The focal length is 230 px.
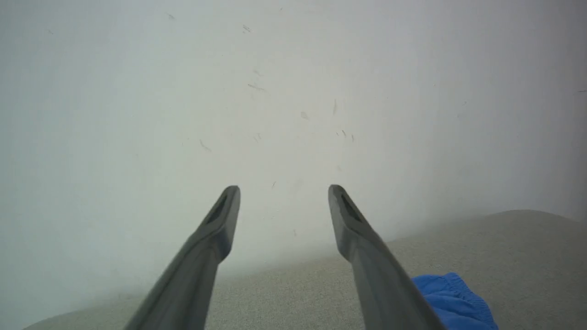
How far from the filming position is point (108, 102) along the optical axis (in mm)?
365

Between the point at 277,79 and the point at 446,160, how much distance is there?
0.412 meters

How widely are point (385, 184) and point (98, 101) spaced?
1.846 feet

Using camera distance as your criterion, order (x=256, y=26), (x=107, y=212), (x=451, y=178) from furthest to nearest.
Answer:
(x=451, y=178)
(x=107, y=212)
(x=256, y=26)

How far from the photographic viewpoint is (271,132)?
416 mm

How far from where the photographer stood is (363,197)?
1.612 feet

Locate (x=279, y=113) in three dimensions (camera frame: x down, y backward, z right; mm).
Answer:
(-84, -408, -23)

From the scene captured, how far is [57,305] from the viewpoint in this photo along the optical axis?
465mm

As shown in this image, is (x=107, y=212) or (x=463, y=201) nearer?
(x=107, y=212)

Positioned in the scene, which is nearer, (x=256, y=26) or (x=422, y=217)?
(x=256, y=26)

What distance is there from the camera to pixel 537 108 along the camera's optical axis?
491 mm

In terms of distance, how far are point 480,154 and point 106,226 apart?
2.674 feet

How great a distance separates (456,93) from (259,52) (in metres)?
0.402

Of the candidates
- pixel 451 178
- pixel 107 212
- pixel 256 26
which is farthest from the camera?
pixel 451 178

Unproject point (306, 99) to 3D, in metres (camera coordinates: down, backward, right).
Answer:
(-0.109, -0.408, 0.025)

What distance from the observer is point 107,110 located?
0.368 m

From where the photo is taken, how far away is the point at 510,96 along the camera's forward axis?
47.2 centimetres

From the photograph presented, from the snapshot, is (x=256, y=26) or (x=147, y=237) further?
(x=147, y=237)

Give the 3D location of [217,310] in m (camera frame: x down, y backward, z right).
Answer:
(0.228, -0.332, -0.113)

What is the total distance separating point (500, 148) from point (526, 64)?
0.189 meters

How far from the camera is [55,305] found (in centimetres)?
46.4

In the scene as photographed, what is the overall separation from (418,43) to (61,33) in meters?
0.606

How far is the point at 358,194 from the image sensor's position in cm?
48.7
